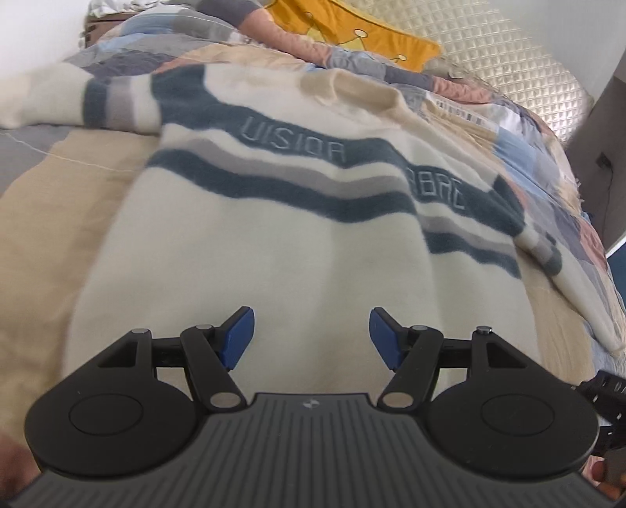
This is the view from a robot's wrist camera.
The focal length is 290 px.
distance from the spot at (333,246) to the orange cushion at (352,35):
36 inches.
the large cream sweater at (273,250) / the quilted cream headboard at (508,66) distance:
53 inches.
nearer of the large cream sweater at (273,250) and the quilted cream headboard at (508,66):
The large cream sweater.
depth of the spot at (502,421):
2 inches.
